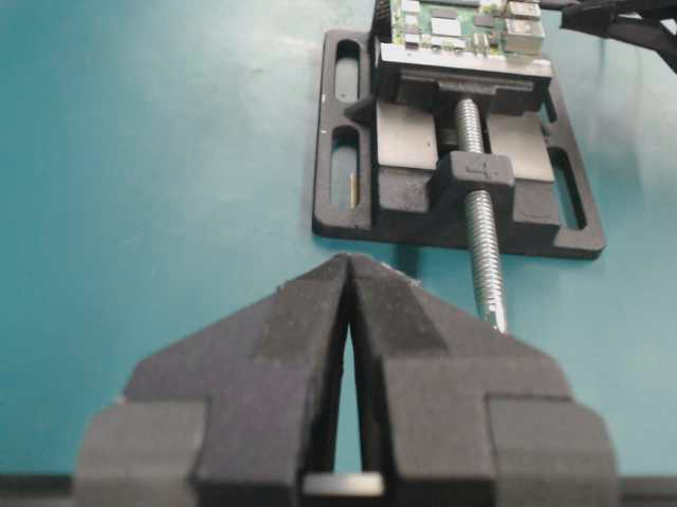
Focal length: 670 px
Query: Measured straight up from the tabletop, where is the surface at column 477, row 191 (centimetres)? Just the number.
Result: 4.8
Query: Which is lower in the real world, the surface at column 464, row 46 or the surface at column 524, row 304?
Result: surface at column 524, row 304
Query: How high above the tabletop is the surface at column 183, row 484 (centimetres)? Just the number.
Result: 22.2
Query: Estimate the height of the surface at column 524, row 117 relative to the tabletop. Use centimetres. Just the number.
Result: 3.0
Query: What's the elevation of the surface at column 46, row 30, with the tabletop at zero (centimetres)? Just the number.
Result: 0.0
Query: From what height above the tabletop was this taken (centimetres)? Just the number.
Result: 28.0
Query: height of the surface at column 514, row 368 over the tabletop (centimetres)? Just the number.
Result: 22.2
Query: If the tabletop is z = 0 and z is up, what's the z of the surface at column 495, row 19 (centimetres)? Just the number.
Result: 5.8
